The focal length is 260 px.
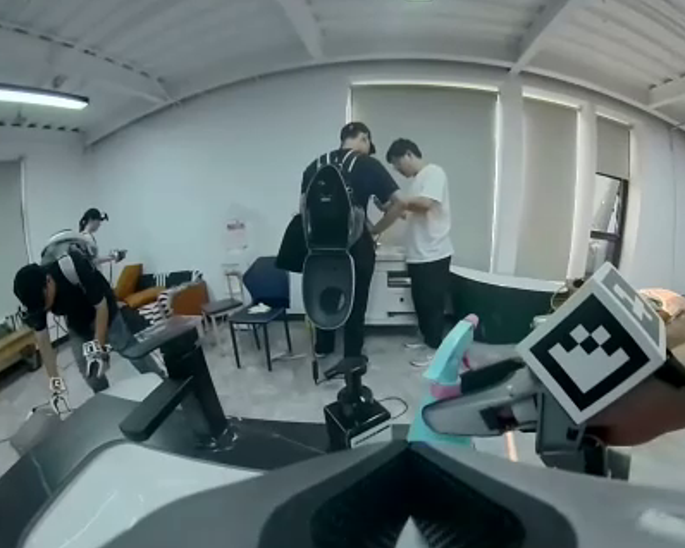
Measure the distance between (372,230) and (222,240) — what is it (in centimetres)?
181.4

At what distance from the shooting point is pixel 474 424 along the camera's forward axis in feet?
0.541

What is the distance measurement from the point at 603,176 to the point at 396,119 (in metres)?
2.477

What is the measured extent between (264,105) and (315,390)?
2.767 meters

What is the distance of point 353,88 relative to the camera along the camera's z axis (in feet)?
8.127

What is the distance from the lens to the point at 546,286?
1.804 meters

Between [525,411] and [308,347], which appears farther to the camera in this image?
[308,347]

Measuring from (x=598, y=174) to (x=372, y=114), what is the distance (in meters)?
2.637

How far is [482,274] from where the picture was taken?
214.7 cm

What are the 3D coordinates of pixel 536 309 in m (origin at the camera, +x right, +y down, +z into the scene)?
(1.579, 0.255, 1.740)

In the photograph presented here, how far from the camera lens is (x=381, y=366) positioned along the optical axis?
183.8 cm

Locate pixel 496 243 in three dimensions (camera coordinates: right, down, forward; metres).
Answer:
(1.574, -0.358, 2.396)

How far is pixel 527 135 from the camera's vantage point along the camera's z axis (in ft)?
7.002

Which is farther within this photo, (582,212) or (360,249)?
(582,212)

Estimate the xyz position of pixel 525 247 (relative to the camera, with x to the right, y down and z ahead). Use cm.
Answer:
(192.0, -34.5, 233.7)

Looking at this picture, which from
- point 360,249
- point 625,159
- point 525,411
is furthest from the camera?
point 625,159

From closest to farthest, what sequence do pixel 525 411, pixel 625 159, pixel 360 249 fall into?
pixel 525 411, pixel 360 249, pixel 625 159

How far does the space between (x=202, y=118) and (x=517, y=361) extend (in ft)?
11.834

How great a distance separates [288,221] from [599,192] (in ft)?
11.727

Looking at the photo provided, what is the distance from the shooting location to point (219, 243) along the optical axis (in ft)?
9.635

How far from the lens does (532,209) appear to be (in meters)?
2.252

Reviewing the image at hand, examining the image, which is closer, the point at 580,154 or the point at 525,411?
the point at 525,411

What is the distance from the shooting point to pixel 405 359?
1.892 meters
